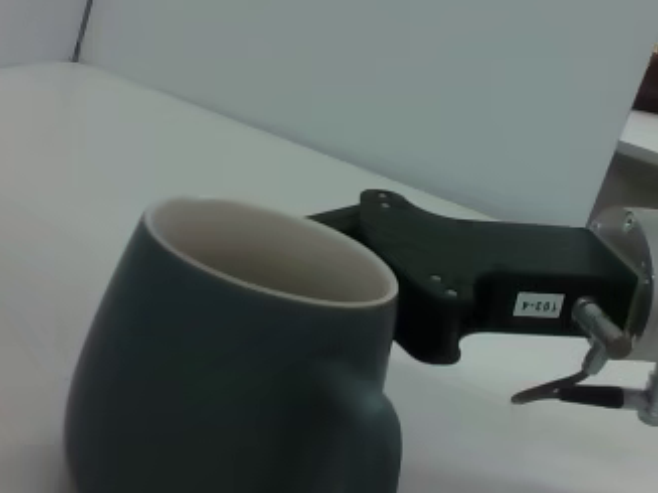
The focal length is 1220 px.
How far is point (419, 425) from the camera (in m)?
0.490
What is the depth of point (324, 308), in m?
0.332
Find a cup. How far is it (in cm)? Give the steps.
Location: (234, 427)
Edge pixels: (84, 351), (400, 432)
Size in the image = √((400 − 84)² + (432 − 351)²) = 326 px
Real size ≈ 9.7 cm
Distance = focal length × real size / size in the image = 1220 × 9.7 / 326 = 36.3 cm
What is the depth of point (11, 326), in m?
0.469
